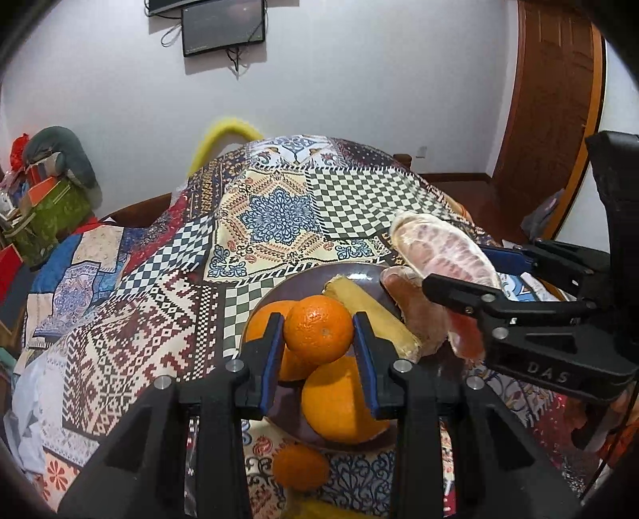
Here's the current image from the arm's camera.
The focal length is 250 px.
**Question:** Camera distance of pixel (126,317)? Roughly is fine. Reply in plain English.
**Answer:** Pixel (126,317) lies at roughly 23 centimeters from the camera.

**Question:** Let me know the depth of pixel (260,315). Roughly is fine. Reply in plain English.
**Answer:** Pixel (260,315) sits 18 centimeters from the camera.

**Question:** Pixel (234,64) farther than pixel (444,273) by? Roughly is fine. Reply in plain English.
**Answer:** The distance from the camera to pixel (234,64) exceeds that to pixel (444,273) by 73 centimeters.

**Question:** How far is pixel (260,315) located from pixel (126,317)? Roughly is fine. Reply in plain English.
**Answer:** Measured in 3D, the distance from pixel (260,315) to pixel (126,317) is 20 centimeters.

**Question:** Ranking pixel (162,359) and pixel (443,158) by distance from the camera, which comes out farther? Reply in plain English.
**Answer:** Measured from the camera, the farther of pixel (162,359) and pixel (443,158) is pixel (443,158).

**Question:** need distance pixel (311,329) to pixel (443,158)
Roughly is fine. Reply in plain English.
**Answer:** Taking depth into account, pixel (311,329) and pixel (443,158) are 198 centimeters apart.

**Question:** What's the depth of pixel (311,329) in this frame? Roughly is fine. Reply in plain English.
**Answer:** The camera is separated from pixel (311,329) by 11 centimeters.

